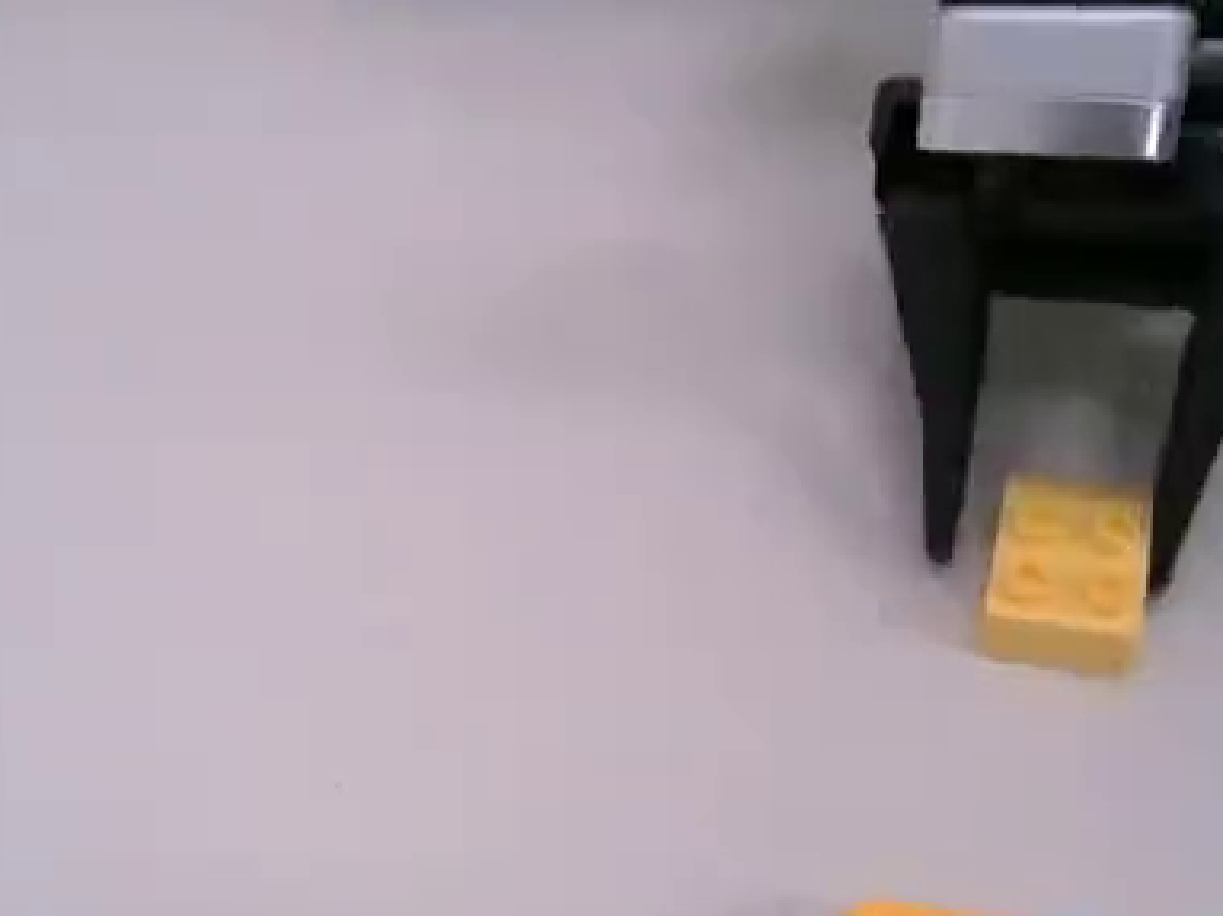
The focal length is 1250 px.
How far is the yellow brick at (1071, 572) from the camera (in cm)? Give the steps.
True span ≈ 4.0 cm
Edges: (1056, 665), (1085, 488)
Span in pixels = √((1085 − 1056)² + (665 − 488)²) = 179 px
Depth = focal length × true span ÷ span in pixels = 1250 × 4.0 ÷ 179 = 27.9 cm
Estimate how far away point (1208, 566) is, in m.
0.283
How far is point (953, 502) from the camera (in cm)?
28.0
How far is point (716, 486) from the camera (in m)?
0.318
